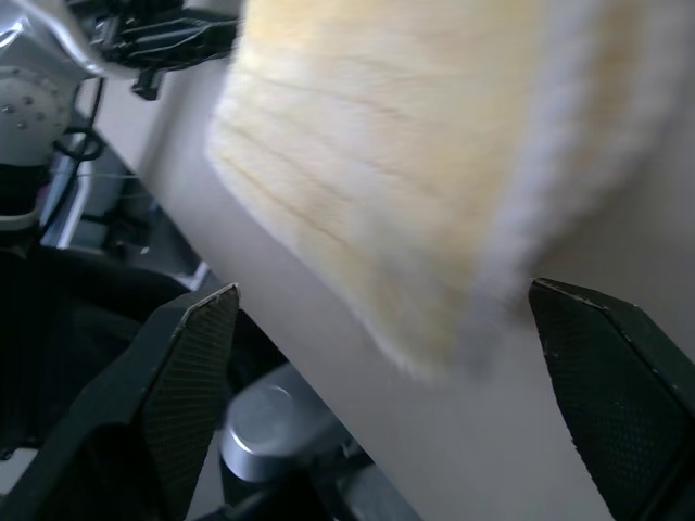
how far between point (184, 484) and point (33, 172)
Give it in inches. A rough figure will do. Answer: 11 inches
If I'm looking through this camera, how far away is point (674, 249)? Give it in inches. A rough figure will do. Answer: 4 inches
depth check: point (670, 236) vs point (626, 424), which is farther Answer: point (670, 236)
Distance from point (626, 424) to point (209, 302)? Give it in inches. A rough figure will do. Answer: 3 inches
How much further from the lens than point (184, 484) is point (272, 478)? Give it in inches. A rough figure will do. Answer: 12 inches
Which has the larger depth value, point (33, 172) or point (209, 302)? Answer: point (33, 172)
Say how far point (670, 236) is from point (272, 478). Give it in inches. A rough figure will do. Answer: 14 inches
